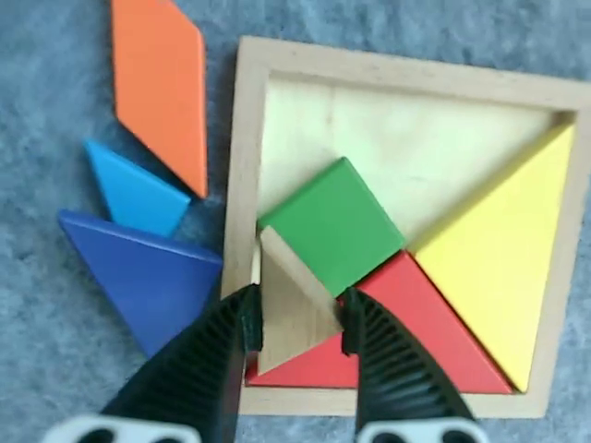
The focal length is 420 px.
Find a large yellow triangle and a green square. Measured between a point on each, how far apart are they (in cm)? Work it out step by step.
Large yellow triangle: pixel (487, 258), depth ~ 14.1 cm
Green square: pixel (333, 221), depth ~ 13.2 cm
Offset in the image plane ~ 5.4 cm
Depth offset = 14.1 - 13.2 = 0.9 cm
Distance = sqrt(offset in the image plane**2 + depth offset**2) = sqrt(5.4**2 + 0.9**2) = 5.5 cm
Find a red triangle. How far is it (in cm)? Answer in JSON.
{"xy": [399, 285], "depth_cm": 13.8}
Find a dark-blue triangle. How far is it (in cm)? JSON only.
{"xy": [159, 281], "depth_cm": 12.5}
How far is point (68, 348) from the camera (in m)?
0.139
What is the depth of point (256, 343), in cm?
11.3
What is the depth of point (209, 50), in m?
0.130
